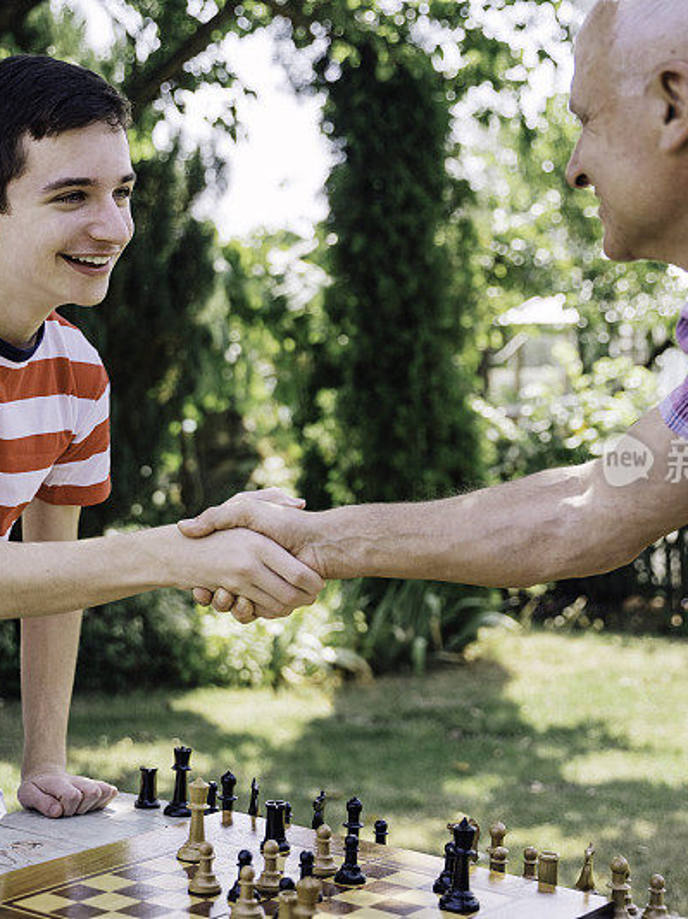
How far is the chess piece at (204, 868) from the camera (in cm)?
246.9
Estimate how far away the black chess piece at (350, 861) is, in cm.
252.1
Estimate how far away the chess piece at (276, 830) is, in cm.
278.9
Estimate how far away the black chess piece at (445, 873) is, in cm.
245.9
